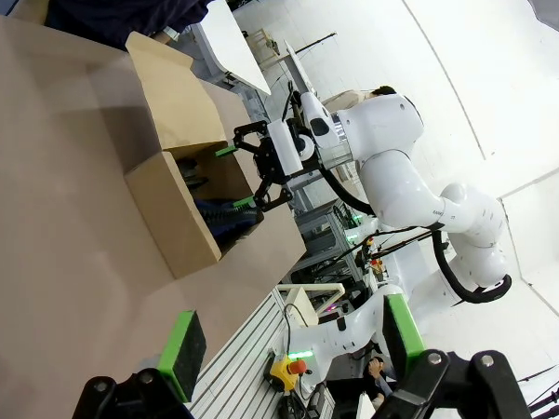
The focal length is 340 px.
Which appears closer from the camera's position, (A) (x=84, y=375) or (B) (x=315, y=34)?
(A) (x=84, y=375)

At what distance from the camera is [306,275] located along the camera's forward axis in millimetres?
2835

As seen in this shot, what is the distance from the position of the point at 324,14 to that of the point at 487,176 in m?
3.038

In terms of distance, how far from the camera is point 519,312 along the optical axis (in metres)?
3.115

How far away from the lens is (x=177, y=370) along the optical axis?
0.356ft

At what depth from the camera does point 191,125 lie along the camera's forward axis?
21.72 inches

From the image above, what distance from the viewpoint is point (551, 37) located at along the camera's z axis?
117.12 inches

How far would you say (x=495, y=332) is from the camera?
306.6cm

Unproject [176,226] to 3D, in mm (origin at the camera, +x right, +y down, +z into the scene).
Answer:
(-152, 25, 482)

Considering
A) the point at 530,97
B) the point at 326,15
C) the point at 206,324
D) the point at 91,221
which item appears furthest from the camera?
the point at 326,15

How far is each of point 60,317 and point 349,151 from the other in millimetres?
460

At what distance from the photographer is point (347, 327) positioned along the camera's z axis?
36.52 inches

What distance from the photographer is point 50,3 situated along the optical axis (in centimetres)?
45.0

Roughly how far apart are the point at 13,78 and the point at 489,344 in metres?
4.050

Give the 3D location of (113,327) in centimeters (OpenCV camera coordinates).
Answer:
(-20.3, 14.3, 36.1)

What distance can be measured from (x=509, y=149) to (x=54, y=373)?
15.278 ft

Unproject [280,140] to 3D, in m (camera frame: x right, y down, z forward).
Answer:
(0.001, -0.095, 0.456)

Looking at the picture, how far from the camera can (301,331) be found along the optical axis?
100.7 cm

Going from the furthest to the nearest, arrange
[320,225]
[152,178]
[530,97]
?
[530,97] → [320,225] → [152,178]

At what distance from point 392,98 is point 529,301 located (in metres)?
4.100

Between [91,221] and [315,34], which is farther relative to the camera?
[315,34]

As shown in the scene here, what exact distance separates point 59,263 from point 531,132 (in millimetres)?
4745
